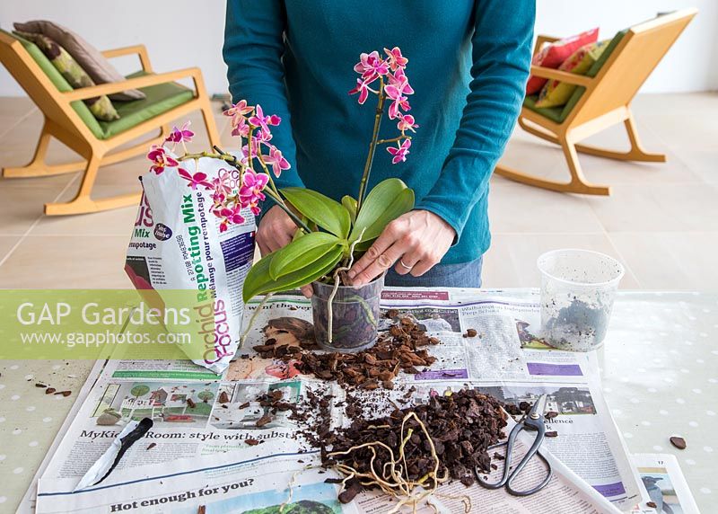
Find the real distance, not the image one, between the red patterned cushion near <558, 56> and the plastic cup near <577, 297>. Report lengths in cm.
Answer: About 256.9 centimetres.
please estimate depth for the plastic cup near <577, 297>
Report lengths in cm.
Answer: About 172.8 centimetres.
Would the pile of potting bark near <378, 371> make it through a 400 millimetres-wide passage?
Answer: Yes.
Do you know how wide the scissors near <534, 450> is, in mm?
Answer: About 91 millimetres.
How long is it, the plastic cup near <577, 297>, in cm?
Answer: About 15.5 centimetres.
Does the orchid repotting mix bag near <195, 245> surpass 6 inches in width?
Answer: Yes.
